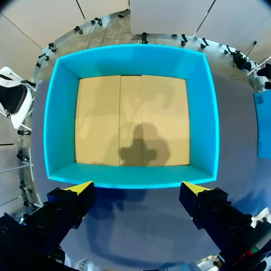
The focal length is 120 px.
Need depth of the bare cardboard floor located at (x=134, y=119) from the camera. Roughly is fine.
34 centimeters
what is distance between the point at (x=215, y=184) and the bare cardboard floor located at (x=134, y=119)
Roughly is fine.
37 centimeters
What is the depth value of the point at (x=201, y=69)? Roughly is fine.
23 centimeters
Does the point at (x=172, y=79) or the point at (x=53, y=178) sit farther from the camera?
The point at (x=172, y=79)
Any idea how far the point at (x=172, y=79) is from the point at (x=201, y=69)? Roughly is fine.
12 centimeters
